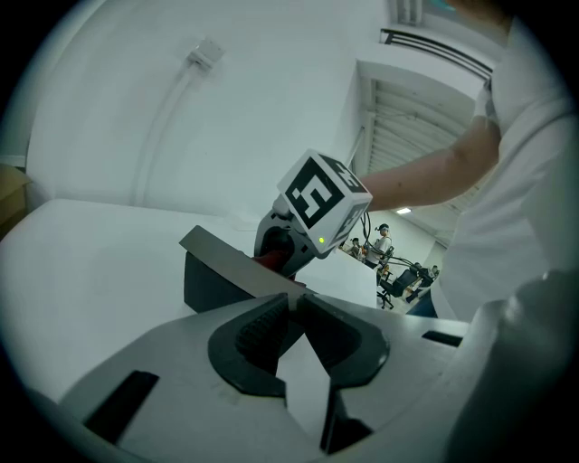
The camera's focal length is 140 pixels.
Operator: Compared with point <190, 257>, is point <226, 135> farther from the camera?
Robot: Yes
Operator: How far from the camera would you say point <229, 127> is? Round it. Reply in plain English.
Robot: About 40 centimeters from the camera.
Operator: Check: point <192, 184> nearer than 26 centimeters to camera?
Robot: No
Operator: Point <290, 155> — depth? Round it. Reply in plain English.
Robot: Somewhere near 77 centimeters.
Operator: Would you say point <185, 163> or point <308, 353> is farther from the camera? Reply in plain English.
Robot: The farther one is point <185, 163>.
